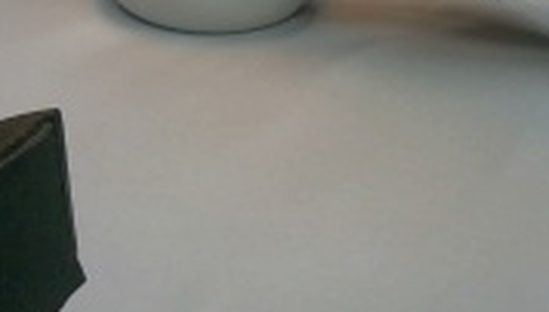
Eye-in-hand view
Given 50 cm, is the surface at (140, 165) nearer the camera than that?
Yes.
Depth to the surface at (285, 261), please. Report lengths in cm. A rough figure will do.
Roughly 22 cm.
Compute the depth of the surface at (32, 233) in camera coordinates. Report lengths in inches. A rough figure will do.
Roughly 3 in.
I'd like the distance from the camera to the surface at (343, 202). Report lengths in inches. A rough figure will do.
Roughly 10 in.
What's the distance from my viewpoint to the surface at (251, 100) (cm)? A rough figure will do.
Roughly 30 cm.
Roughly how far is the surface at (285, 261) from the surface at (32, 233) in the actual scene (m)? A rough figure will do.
Roughly 0.15 m.
